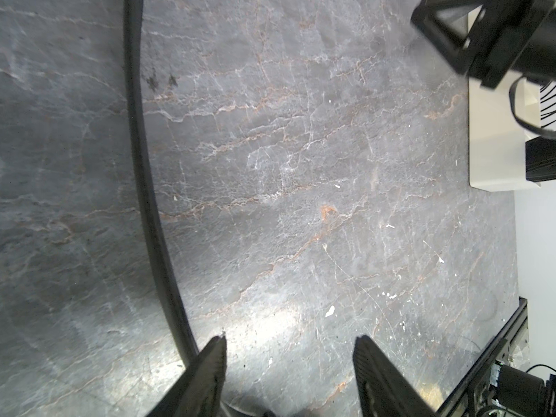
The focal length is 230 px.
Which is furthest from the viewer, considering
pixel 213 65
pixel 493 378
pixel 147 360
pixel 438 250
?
pixel 493 378

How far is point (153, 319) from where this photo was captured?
5.21 inches

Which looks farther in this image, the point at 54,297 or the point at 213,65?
the point at 213,65

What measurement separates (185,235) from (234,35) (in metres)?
0.131

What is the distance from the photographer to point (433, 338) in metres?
0.302

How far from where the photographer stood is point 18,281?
0.349ft

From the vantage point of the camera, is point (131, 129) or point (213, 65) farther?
point (213, 65)

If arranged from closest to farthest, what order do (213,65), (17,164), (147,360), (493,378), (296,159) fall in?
(17,164) < (147,360) < (213,65) < (296,159) < (493,378)

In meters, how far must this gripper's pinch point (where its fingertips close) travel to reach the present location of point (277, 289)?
0.081

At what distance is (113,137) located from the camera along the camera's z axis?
125mm

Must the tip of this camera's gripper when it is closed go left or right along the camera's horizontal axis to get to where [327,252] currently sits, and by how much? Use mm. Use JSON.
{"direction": "right", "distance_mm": 39}

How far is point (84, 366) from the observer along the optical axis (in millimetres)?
117

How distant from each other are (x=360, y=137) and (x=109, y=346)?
24.1 cm

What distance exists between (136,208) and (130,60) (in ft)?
0.241

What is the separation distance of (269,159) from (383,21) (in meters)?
0.222

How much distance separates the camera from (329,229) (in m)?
0.206

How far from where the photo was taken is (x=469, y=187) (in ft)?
1.267

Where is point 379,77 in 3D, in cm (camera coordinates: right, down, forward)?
(11.2, -13.5, 25.2)

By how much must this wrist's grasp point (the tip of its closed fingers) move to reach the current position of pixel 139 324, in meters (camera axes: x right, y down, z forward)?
(-0.079, 0.007, 0.034)

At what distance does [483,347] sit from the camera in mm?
402

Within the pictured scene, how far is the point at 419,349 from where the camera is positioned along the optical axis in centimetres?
28.2

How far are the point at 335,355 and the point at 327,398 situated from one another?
0.109 feet

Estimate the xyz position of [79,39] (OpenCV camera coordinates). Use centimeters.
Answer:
(-9.6, -7.7, 11.9)

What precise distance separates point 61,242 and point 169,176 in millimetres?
56

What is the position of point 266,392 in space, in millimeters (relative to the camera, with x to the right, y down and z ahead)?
(-8, 125, 168)

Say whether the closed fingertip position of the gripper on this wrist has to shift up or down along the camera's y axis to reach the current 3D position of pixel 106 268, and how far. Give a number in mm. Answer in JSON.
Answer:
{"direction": "up", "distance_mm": 23}
